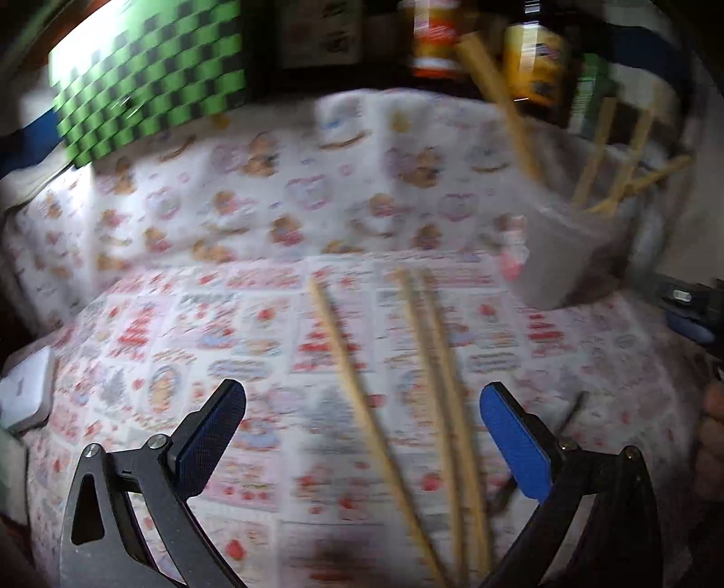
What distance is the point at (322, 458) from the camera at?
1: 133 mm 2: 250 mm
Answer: 1: 133 mm
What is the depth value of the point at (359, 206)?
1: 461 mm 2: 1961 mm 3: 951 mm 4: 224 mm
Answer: 4: 224 mm
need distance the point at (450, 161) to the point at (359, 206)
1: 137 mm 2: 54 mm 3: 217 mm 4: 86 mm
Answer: 4: 86 mm
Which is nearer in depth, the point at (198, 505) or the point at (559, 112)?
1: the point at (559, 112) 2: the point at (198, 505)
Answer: 2: the point at (198, 505)
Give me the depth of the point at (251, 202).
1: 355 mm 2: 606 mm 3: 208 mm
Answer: 3: 208 mm
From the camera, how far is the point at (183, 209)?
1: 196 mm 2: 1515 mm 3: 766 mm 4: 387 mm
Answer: 1: 196 mm
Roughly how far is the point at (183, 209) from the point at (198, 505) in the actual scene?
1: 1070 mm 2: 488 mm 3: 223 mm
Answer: 3: 223 mm
